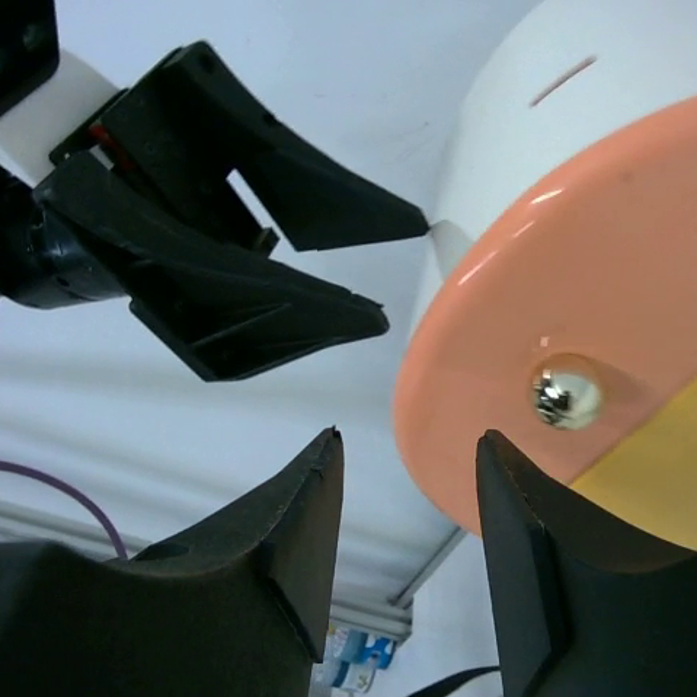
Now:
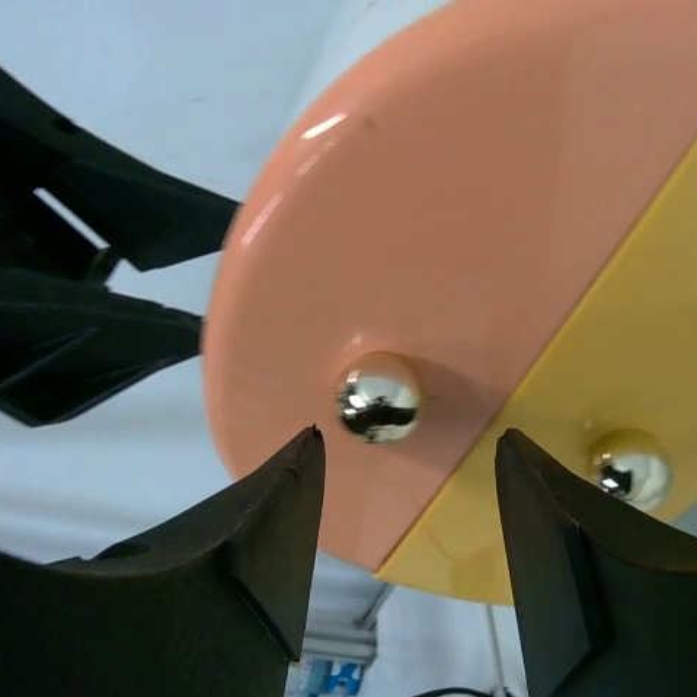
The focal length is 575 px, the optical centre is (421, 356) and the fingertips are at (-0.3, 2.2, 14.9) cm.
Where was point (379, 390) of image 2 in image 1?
[570, 385]
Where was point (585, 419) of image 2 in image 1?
out of view
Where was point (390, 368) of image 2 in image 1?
[580, 369]
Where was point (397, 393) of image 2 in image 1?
[586, 389]
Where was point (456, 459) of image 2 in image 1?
[606, 449]
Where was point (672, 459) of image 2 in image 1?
out of view
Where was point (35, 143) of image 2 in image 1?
[249, 133]
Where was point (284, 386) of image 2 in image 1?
[480, 374]
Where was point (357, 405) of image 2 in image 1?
[551, 395]
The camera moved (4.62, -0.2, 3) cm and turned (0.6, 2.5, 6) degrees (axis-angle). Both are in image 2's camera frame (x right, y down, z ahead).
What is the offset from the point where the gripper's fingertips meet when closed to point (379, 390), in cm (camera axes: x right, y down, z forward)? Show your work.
Same point in image 1: (570, 385)
Lens distortion: small
Corrected for the turn = (570, 385) rotated by (-0.6, -2.5, -6) degrees = (546, 376)
Shift in x = 546 - 379 = 167 px
Pixels from centre = 546 - 421 = 125 px
Depth = (focal length * move right - pixels from centre * move ahead) / shift = (575 * 4.62 - 125 * 3) / 167 = (2656.5 - 375) / 167 = 2281.5 / 167 = 13.7 cm
Right of the camera = (x - centre x) * depth / focal length = (379 - 421) * 13.7 / 575 = -1.0 cm
Down from the camera = (y - centre y) * depth / focal length = (390 - 356) * 13.7 / 575 = 0.8 cm
From the fingertips = (right, down, depth) - fingertips = (-1.0, 0.8, 13.7) - (-0.3, 2.2, 14.9) = (-0.7, -1.4, -1.2) cm
Between the fingers? maybe
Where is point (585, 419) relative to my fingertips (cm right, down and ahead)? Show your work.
Same point in image 1: out of view, so can't triangulate
Depth: about 15.2 cm
Right of the camera = (x - centre x) * depth / focal length = (585 - 421) * 15.2 / 575 = 4.3 cm
Down from the camera = (y - centre y) * depth / focal length = (419 - 356) * 15.2 / 575 = 1.7 cm
From the fingertips = (right, down, depth) - fingertips = (4.3, 1.7, 15.2) - (-0.3, 2.2, 14.9) = (4.6, -0.5, 0.3) cm
Between the fingers? maybe
